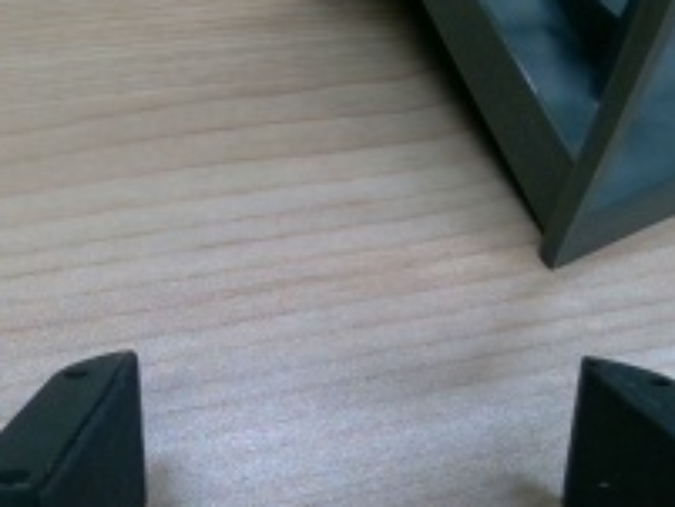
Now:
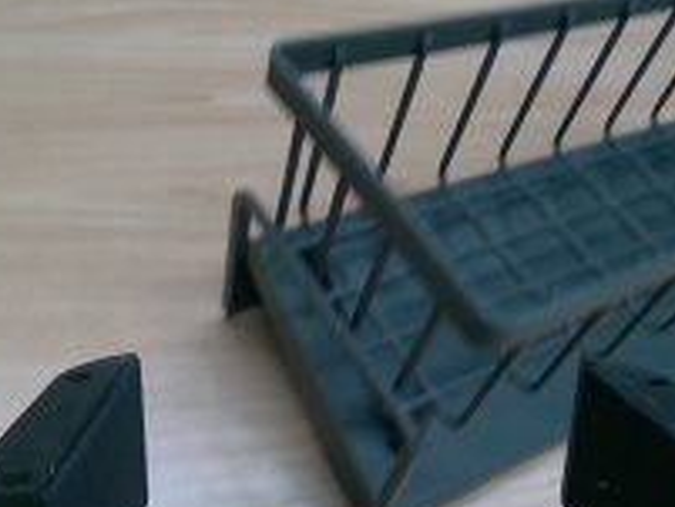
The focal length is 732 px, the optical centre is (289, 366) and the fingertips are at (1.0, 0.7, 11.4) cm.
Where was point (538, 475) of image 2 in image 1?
out of view
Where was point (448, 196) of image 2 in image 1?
out of view
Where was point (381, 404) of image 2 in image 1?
[582, 10]
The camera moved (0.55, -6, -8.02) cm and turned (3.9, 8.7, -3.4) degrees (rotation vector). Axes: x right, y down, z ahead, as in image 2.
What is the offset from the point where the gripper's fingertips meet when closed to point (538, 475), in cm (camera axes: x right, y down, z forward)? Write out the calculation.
In image 1: out of view, so can't triangulate
Estimated depth ≈ 24.2 cm
Right of the camera = (x - centre x) * depth / focal length = (538 - 289) * 24.2 / 732 = 8.2 cm
Down from the camera = (y - centre y) * depth / focal length = (475 - 366) * 24.2 / 732 = 3.6 cm
Offset = (right, down, depth) - fingertips = (8.2, 3.6, 24.2) - (1.0, 0.7, 11.4) = (7.2, 2.9, 12.8) cm
Between the fingers? no
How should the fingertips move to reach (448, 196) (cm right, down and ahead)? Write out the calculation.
In image 1: out of view, so can't triangulate
Estimated depth ≈ 25.4 cm
Right of the camera = (x - centre x) * depth / focal length = (448 - 289) * 25.4 / 732 = 5.5 cm
Down from the camera = (y - centre y) * depth / focal length = (196 - 366) * 25.4 / 732 = -5.9 cm
Offset = (right, down, depth) - fingertips = (5.5, -5.9, 25.4) - (1.0, 0.7, 11.4) = (4.5, -6.6, 14.0) cm
Between the fingers? no
